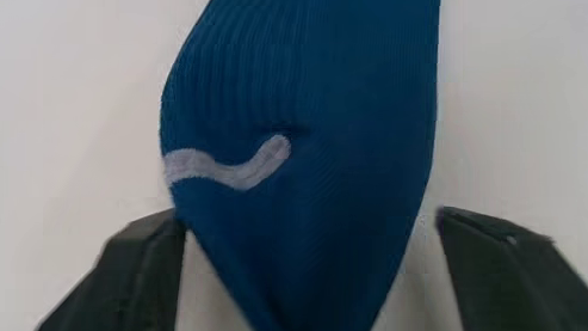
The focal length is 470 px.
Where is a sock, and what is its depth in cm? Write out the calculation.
Pixel: (299, 105)
Endpoints: (162, 100), (434, 137)
Span in pixels = √((434 - 162)² + (137 - 100)²) = 275 px
Real span ≈ 7.0 cm
Distance = focal length × real span / span in pixels = 470 × 7.0 / 275 = 12.0 cm
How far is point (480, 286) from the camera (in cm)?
8.0
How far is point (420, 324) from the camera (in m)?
0.099
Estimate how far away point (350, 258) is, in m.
0.095
